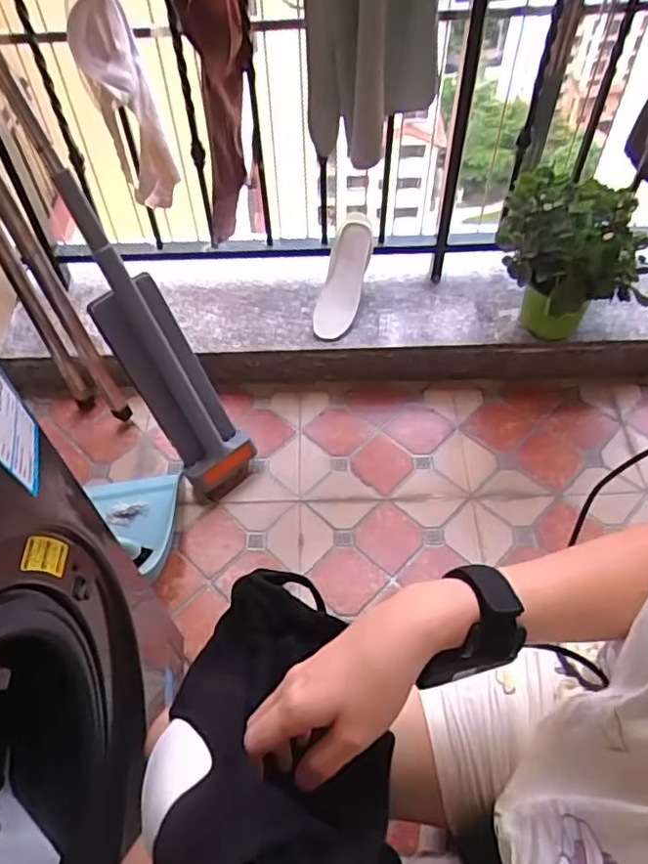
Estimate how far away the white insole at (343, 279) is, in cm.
121.4
